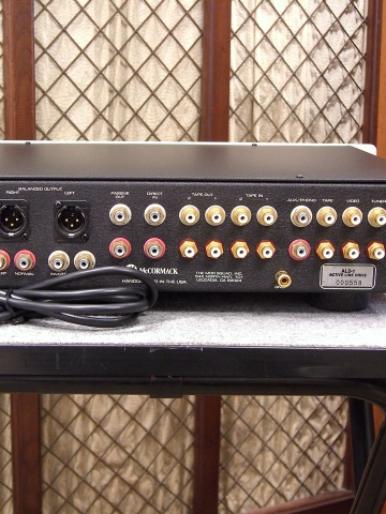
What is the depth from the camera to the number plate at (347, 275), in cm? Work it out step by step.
Edges: (319, 276), (375, 276)
Real size across the line of sight ≈ 4.2 cm
Size in the image = 375 − 319 = 56 px
Focal length ≈ 910 px
Distance from the camera = focal length × real size / size in the image = 910 × 4.2 / 56 = 68.2 cm
